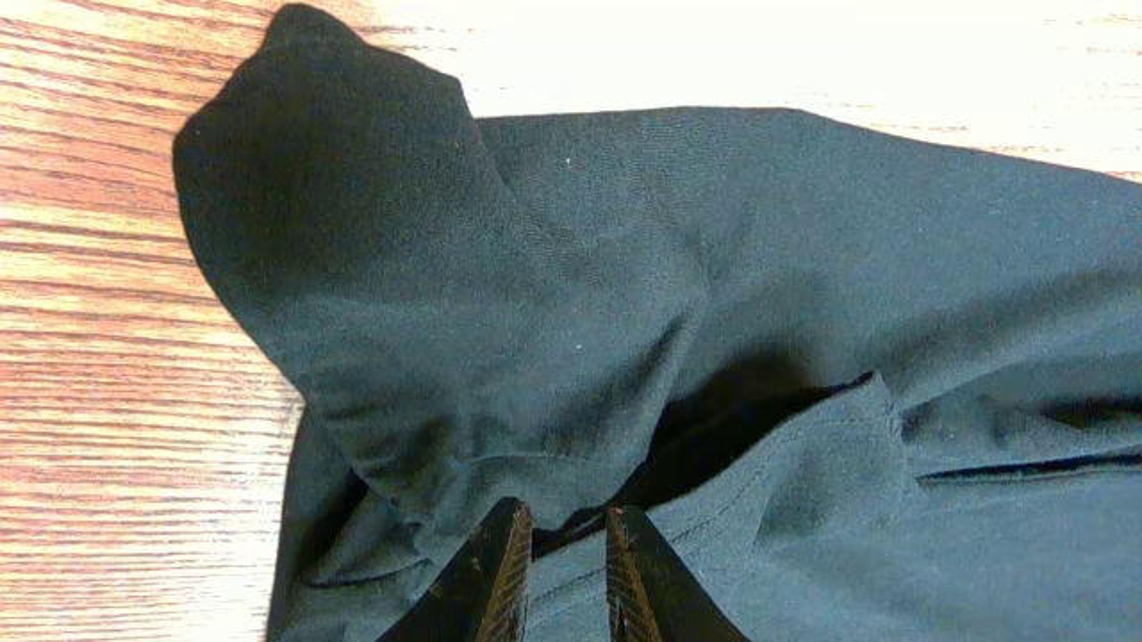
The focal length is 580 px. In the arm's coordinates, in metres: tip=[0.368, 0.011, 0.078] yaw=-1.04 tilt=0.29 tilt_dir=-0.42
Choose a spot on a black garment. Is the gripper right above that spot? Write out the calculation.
Black garment: at (537, 288)
Going straight down, the gripper lands at: (506, 362)
Error right in the picture ≈ 0.009 m
Error up in the picture ≈ 0.023 m
Picture right, in the arm's axes = (cos(yaw), sin(yaw)) = (cos(-1.04), sin(-1.04)) = (0.506, -0.862)
Picture up, in the arm's axes = (-sin(yaw), cos(yaw)) = (0.862, 0.506)
Move = error right × picture right + error up × picture up = 0.009 × (0.506, -0.862) + 0.023 × (0.862, 0.506) = (0.024, 0.004) m
New position = tip + move = (0.368, 0.011) + (0.024, 0.004) = (0.392, 0.015) m
Length of the move = √(0.024² + 0.004²) = 0.024 m
Lined up (within 0.02 m)? 0.024 ≥ 0.02, so no
